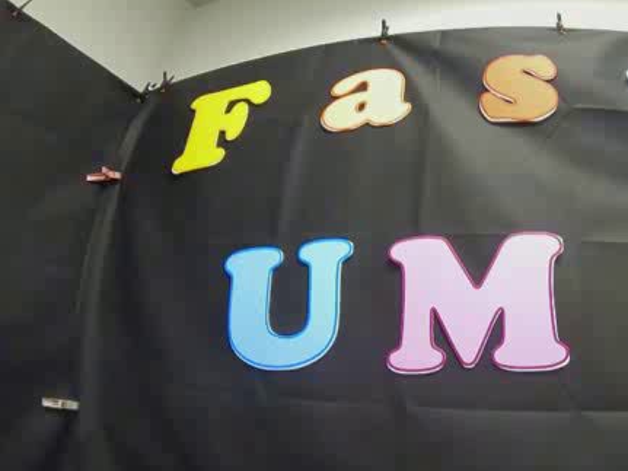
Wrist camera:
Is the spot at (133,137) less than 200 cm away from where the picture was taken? Yep
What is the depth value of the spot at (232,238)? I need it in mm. Roughly 1226 mm
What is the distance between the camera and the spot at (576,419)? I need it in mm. Roughly 718 mm
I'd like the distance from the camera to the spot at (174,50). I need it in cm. Roughly 195.4 cm
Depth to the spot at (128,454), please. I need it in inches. Roughly 43.0 in
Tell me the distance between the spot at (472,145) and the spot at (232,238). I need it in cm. Roughly 64.5 cm
